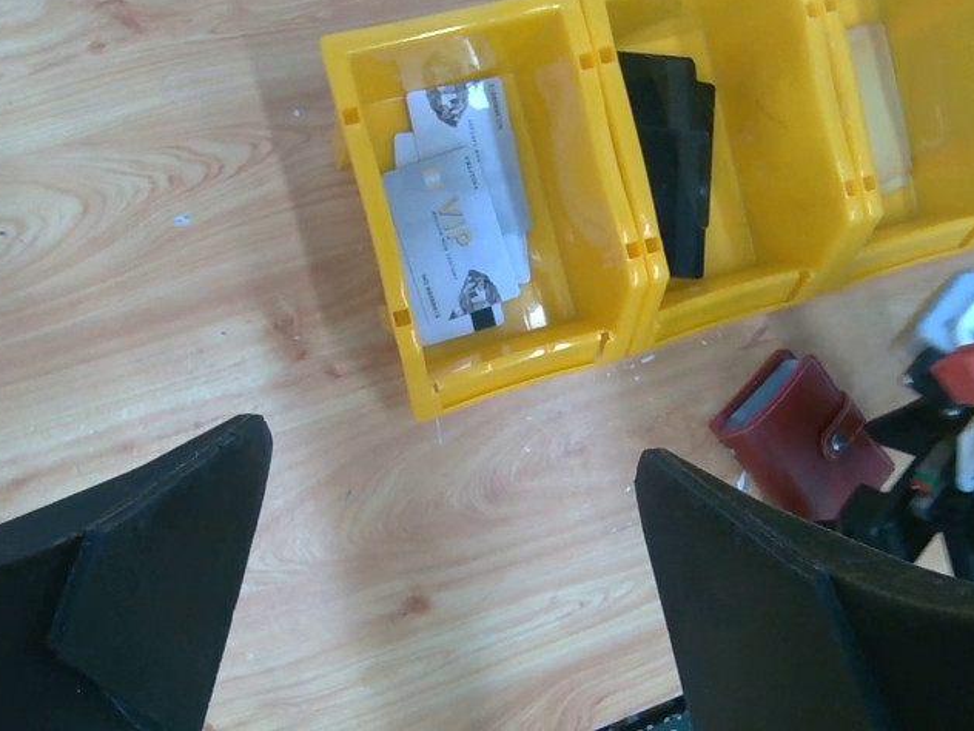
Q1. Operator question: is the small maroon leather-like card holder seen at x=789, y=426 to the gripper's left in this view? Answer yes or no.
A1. No.

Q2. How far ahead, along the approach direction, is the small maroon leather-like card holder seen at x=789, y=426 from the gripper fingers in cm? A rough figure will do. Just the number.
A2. 14

